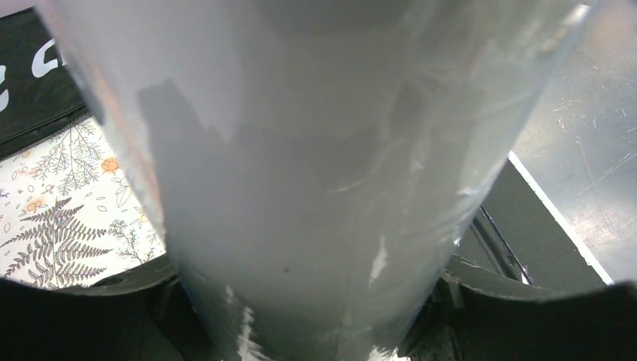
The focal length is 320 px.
Work out how far the point at (249, 317) is from the camera's viewpoint. -> Close to 7.2 centimetres.
Which lies at the greater depth: the point at (67, 89) or the point at (84, 190)? -> Probably the point at (67, 89).
Range to the point at (608, 323)? -> Around 3.7 centimetres.
How far would I have to move to get from the point at (620, 65) to the point at (249, 317) in a straight line? -> The distance is about 55.6 centimetres.
